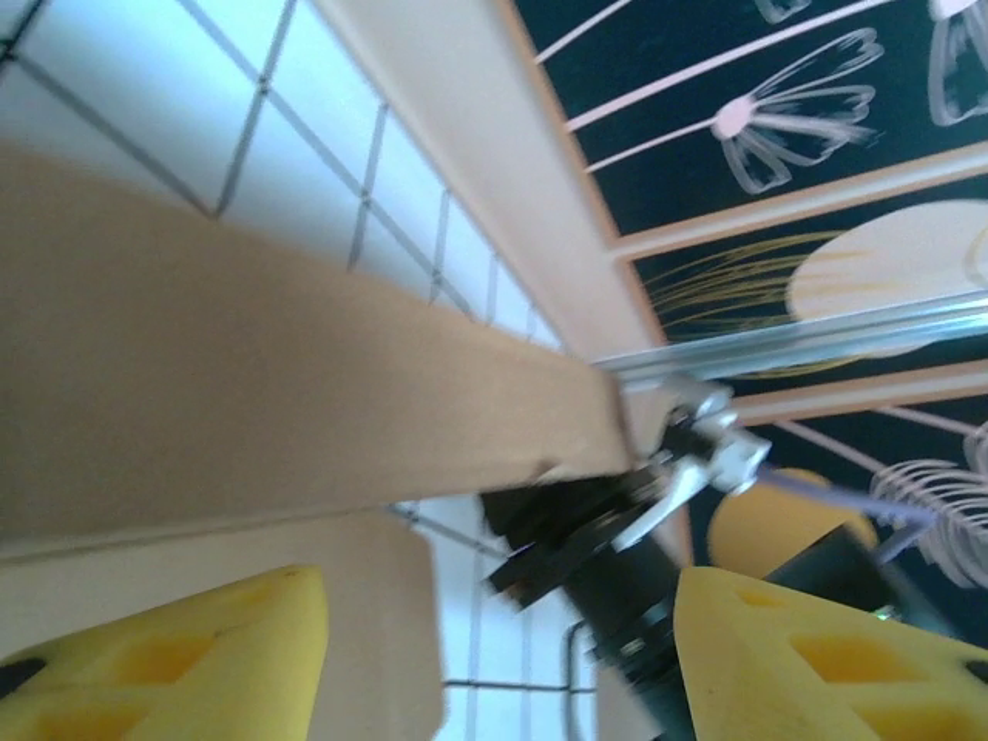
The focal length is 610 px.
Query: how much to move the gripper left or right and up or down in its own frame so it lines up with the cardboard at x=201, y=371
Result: Move the gripper 5.3 cm to the left and 2.5 cm up.
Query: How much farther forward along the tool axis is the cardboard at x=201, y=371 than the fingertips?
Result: Still 2.8 cm.
